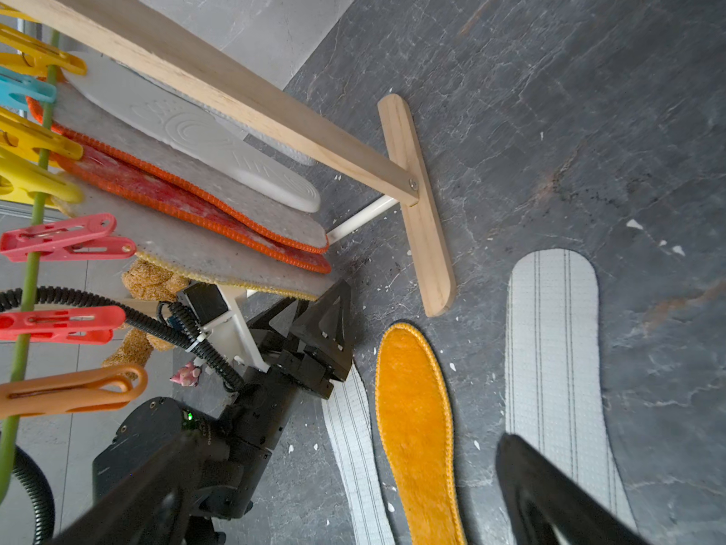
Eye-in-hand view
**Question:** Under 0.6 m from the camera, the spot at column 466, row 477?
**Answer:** yes

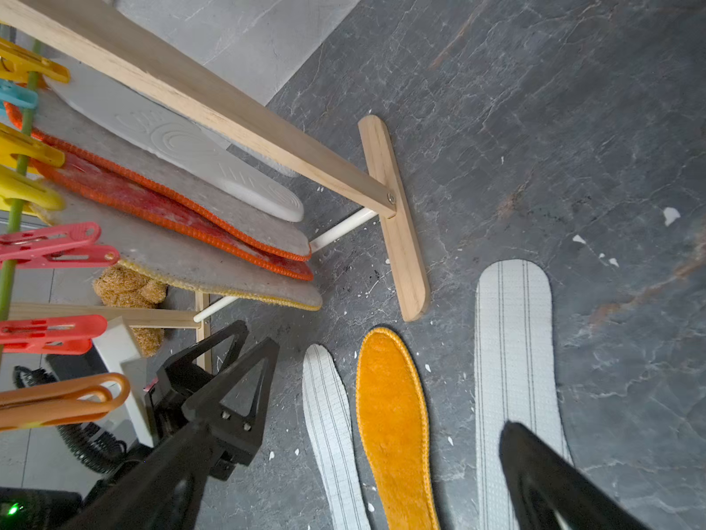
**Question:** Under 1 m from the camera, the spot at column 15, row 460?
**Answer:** yes

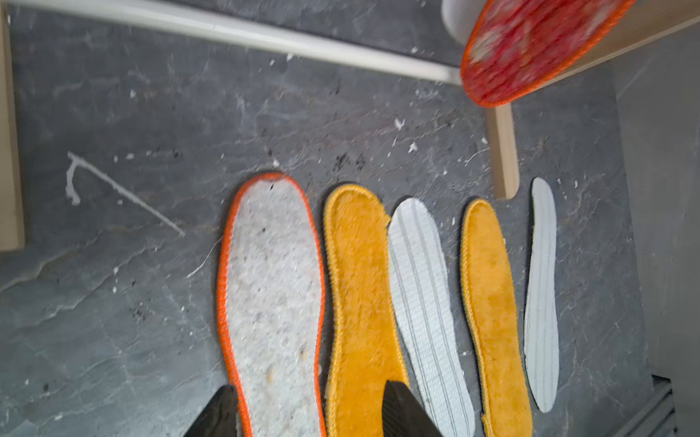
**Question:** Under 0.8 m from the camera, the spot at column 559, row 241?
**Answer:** yes

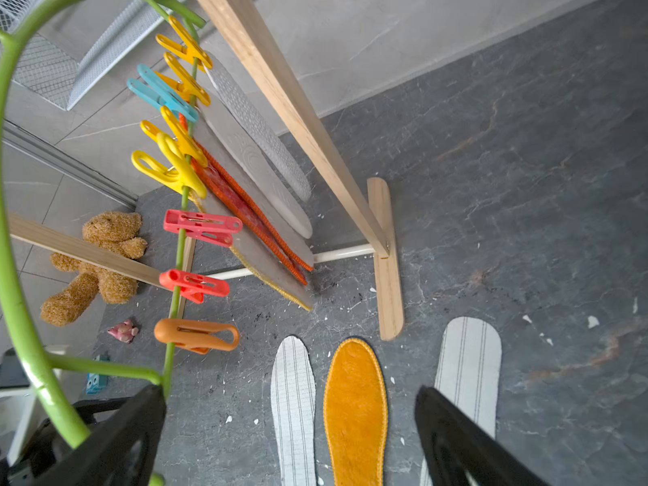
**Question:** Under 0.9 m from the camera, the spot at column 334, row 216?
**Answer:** yes

